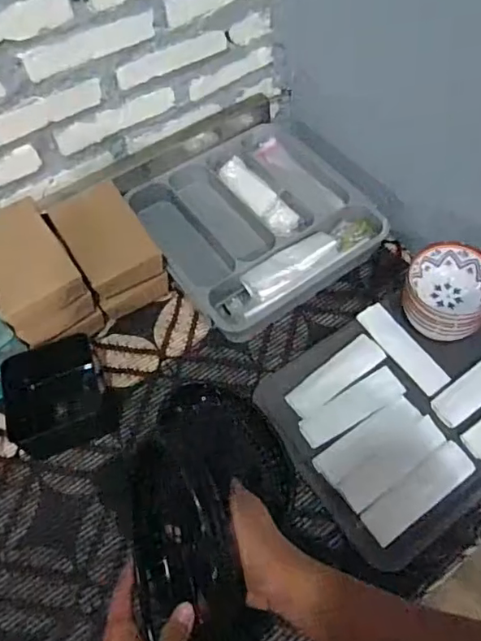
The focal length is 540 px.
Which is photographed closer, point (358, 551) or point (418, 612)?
point (418, 612)

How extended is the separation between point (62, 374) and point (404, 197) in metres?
0.636

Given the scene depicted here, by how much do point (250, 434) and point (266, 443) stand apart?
26mm

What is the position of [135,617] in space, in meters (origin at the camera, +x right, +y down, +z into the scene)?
(-0.087, 0.250, 0.490)

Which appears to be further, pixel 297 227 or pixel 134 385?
pixel 297 227

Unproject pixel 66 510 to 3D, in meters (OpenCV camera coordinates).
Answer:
(-0.213, 0.232, 0.711)

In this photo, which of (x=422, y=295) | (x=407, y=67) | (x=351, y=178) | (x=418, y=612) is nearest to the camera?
(x=418, y=612)

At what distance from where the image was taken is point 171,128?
0.913m

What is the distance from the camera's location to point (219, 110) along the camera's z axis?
3.101ft

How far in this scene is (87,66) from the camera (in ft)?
2.485

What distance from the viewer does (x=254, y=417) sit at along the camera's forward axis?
73.5cm

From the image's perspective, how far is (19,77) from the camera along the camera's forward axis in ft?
2.339

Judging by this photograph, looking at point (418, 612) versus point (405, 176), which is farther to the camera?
point (405, 176)

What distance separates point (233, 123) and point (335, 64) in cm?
21.2

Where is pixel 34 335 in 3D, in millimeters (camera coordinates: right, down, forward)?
(-278, 16, 766)

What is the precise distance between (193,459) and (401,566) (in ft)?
0.908

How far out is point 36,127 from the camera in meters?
0.781

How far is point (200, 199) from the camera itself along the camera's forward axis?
92.2 centimetres

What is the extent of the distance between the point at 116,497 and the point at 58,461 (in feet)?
0.313

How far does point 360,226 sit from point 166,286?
32.4 centimetres

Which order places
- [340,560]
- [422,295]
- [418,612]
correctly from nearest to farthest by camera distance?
[418,612] < [340,560] < [422,295]

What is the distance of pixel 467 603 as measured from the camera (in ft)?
4.335

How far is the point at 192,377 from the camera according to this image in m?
0.781
